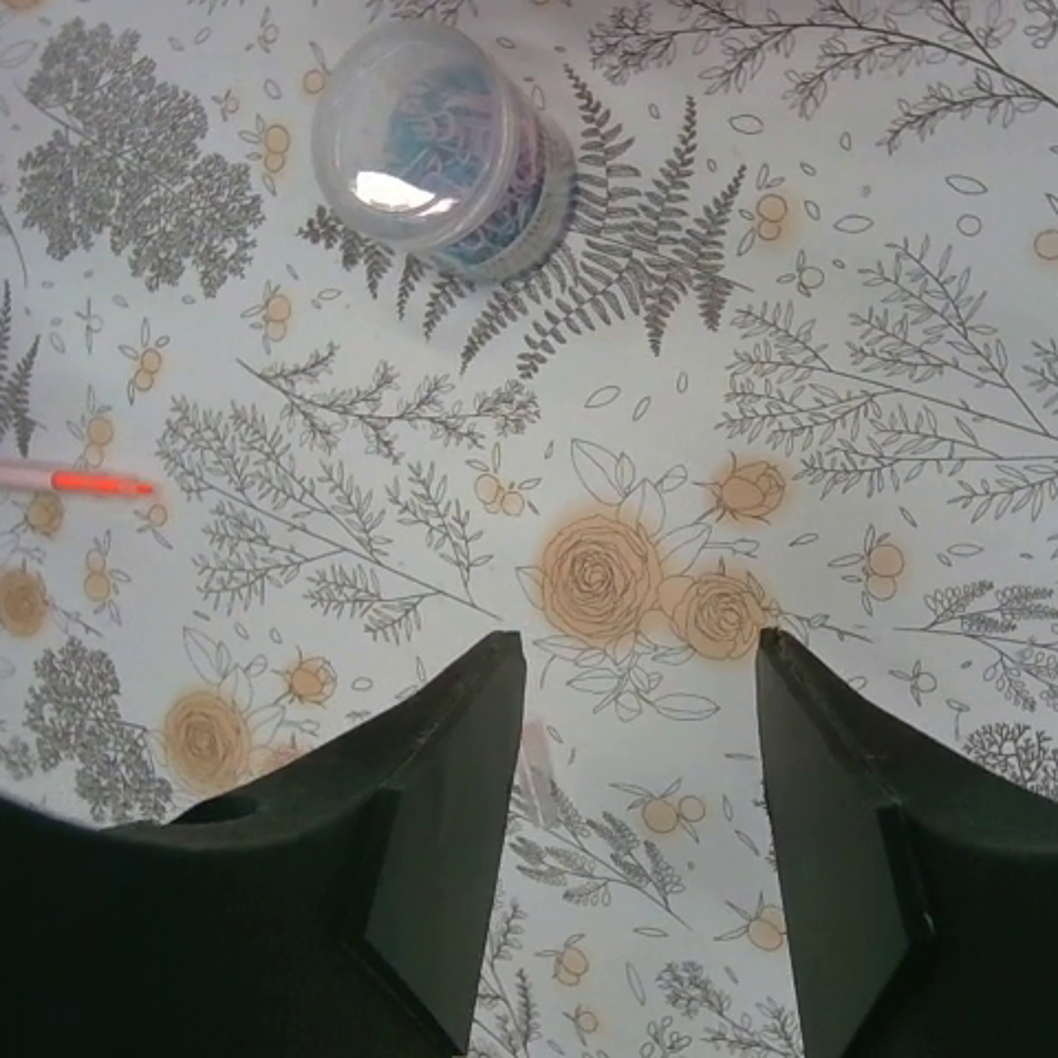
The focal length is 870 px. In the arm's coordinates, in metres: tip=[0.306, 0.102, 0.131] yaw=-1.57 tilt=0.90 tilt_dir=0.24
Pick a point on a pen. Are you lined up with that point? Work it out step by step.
Pen: pixel (7, 474)
Spot straight below the gripper: (756, 599)
Error right in the picture ≈ -0.297 m
Error up in the picture ≈ 0.041 m
Picture right, in the arm's axes = (cos(yaw), sin(yaw)) = (cos(-1.57), sin(-1.57)) = (0.001, -1.000)
Picture up, in the arm's axes = (-sin(yaw), cos(yaw)) = (1.000, 0.001)
Move = error right * picture right + error up * picture up = -0.297 * (0.001, -1.000) + 0.041 * (1.000, 0.001) = (0.041, 0.297) m
Goal = tip + move = (0.306, 0.102) + (0.041, 0.297) = (0.347, 0.399) m
Length of the move = sqrt(0.041^2 + 0.297^2) = 0.300 m
Lined up (within 0.02 m)? 0.300 >= 0.02, so no
